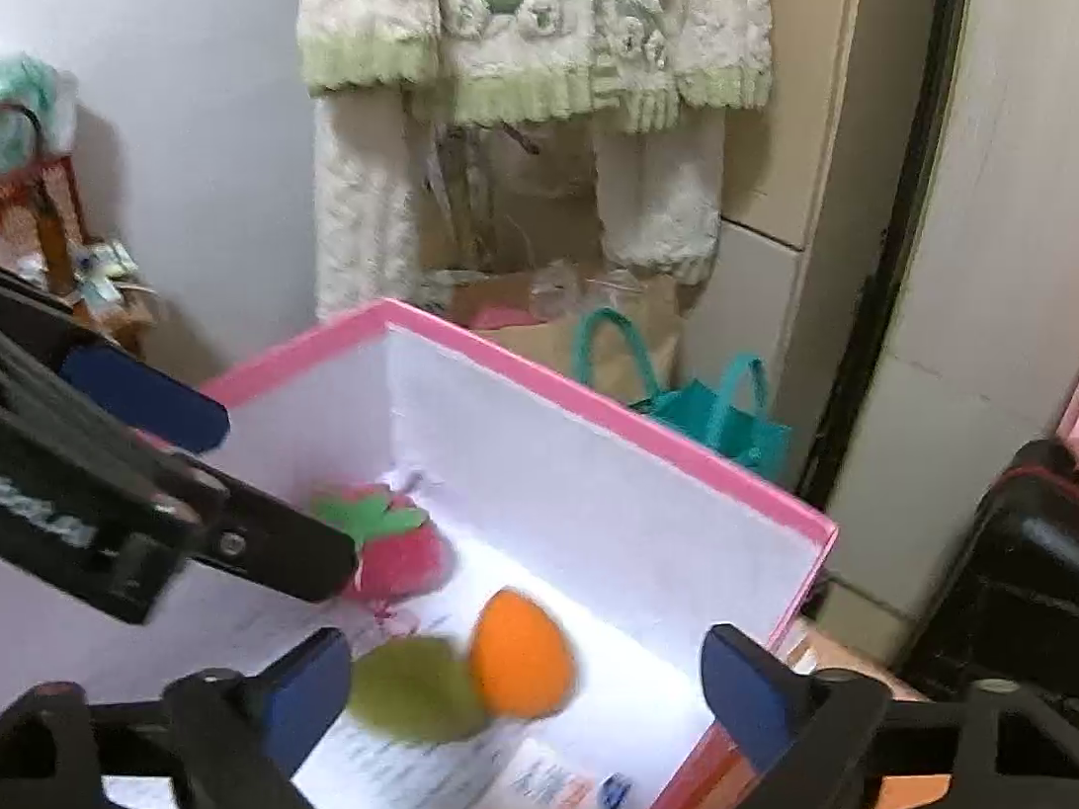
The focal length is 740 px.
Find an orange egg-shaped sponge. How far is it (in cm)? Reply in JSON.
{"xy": [523, 668], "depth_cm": 25.4}
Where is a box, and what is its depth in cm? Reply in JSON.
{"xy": [556, 494], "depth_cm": 29.4}
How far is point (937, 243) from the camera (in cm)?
71.9
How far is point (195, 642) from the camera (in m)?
0.29
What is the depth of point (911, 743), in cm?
8.0
